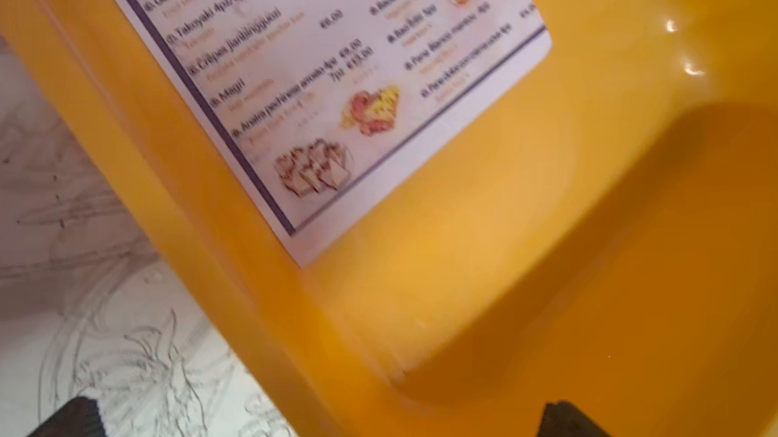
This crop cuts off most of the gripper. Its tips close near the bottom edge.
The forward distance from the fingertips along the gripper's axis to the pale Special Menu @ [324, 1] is 12 cm.
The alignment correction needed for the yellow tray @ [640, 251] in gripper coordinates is 14 cm right and 3 cm down.
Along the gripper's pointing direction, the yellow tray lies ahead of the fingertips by 10 cm.
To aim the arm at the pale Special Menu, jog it 0 cm right and 6 cm up.
